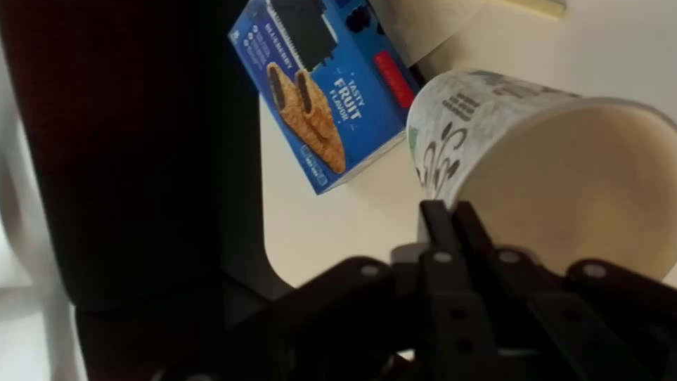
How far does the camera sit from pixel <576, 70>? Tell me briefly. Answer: The depth is 358 mm.
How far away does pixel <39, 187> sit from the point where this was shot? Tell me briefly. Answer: Close to 1078 mm.
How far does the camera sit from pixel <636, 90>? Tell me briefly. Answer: Looks like 336 mm.
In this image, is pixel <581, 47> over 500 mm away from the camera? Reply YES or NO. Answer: NO
